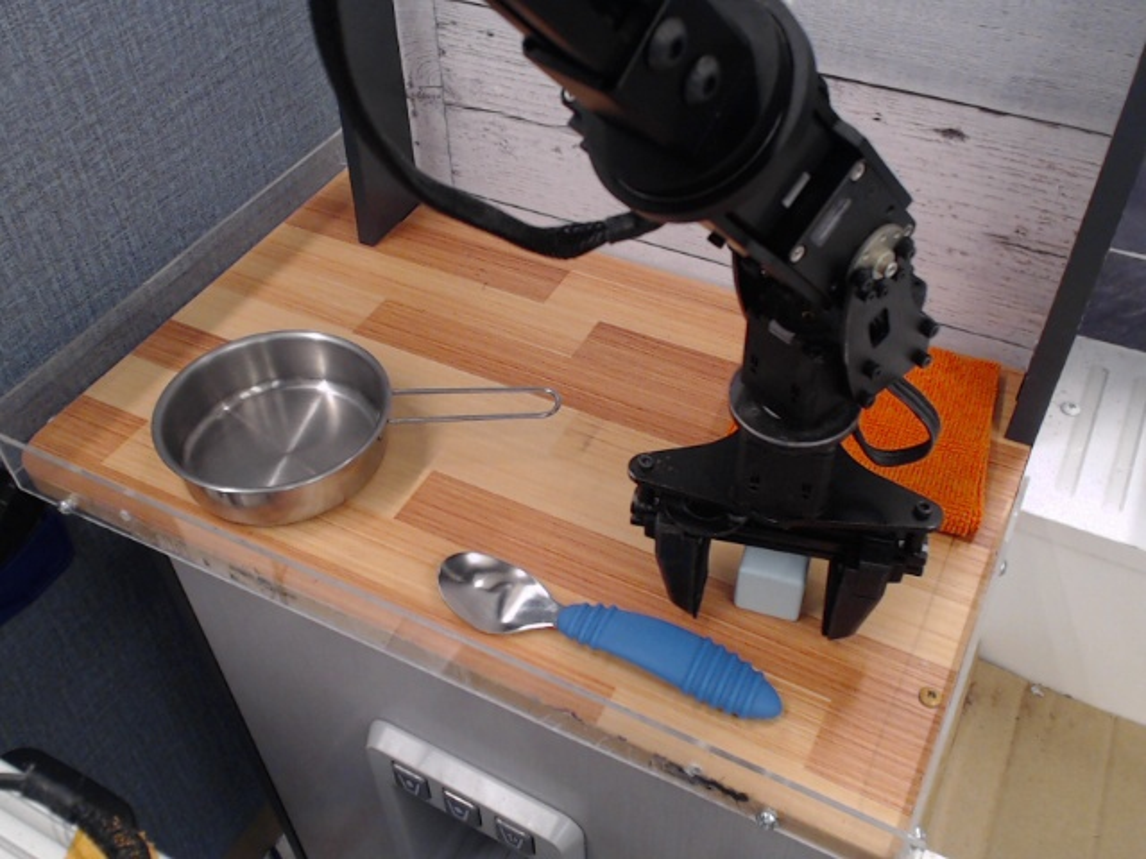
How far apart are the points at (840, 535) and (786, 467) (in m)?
0.048
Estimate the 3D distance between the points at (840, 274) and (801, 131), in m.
0.065
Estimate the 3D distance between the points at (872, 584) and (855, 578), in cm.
0.6
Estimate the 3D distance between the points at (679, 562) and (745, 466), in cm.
5.8
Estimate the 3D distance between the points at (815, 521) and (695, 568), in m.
0.051
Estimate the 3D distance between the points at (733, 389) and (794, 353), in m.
0.035
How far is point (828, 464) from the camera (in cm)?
33.3
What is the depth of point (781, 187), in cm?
23.7
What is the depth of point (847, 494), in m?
0.360
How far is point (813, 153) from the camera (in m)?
0.238
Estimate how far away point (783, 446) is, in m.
0.318
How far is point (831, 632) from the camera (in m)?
0.395
